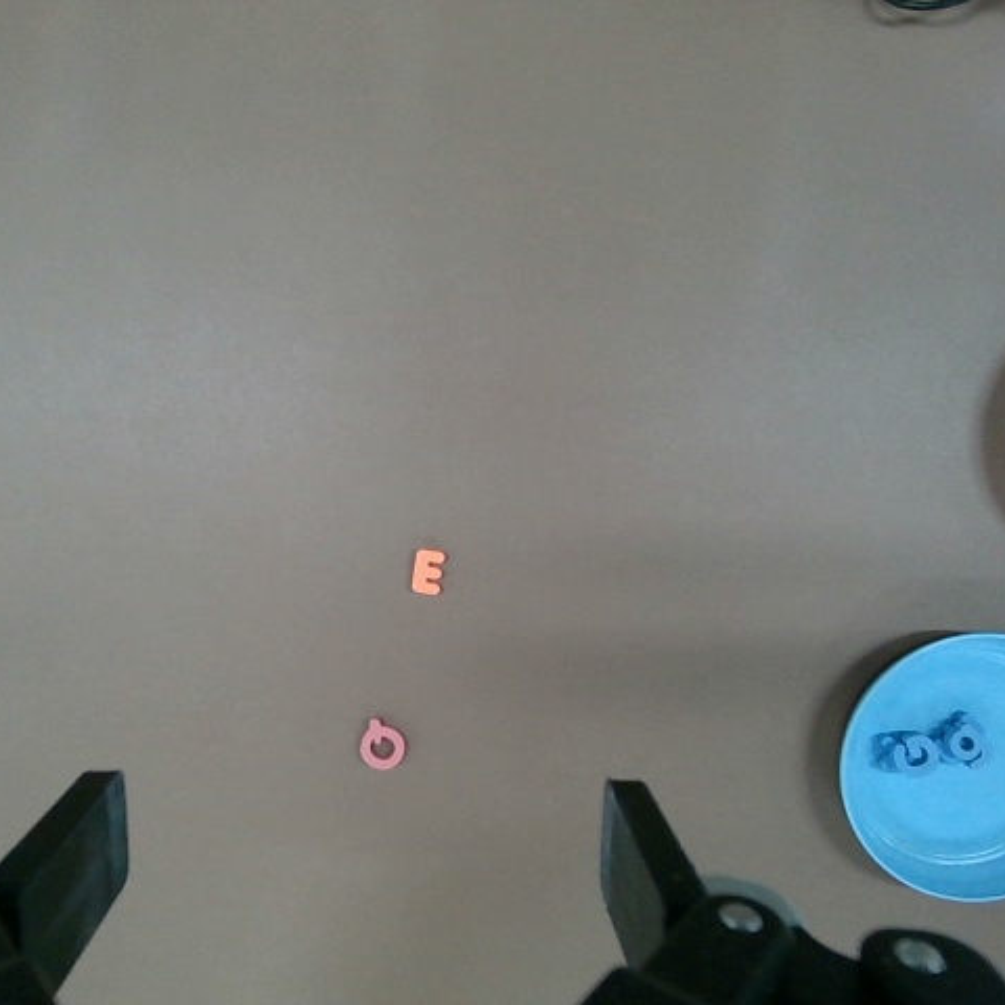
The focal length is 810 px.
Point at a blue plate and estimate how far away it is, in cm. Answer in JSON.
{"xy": [974, 840], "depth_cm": 60.3}
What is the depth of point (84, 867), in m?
0.13
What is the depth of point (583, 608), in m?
0.60
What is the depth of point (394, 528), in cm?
59.6
